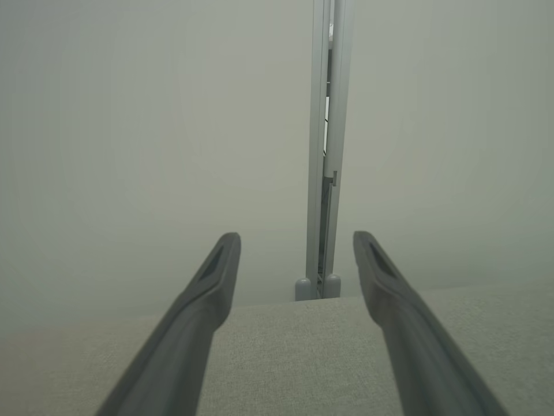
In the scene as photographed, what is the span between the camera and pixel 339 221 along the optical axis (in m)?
0.661

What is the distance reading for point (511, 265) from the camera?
0.710 meters

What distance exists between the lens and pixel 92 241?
0.632m

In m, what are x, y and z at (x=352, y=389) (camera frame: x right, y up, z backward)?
(0.071, -0.170, -0.252)

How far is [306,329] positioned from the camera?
346mm

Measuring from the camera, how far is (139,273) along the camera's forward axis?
0.662 metres

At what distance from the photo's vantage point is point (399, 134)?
60.0 cm

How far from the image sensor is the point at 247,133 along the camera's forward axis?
579mm

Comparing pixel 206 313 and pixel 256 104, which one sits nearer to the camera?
pixel 206 313

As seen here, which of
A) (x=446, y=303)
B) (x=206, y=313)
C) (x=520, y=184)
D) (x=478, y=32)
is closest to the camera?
(x=206, y=313)

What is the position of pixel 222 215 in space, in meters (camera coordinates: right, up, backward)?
(-0.116, -0.017, -0.630)

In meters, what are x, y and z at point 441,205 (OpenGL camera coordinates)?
(0.400, 0.007, -0.652)

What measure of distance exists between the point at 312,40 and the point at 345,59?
7.4cm

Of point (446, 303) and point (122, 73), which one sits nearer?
point (446, 303)

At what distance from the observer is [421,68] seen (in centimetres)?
55.9

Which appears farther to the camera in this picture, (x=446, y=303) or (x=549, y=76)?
(x=549, y=76)

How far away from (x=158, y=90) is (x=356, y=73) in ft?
1.250

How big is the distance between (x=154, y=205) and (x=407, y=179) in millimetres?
559

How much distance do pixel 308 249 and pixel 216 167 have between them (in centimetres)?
28.0

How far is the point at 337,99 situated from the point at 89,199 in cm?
54.4

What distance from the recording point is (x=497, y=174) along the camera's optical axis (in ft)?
2.067

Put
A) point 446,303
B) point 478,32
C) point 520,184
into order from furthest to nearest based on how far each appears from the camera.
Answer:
point 520,184
point 478,32
point 446,303

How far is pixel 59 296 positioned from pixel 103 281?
0.371ft
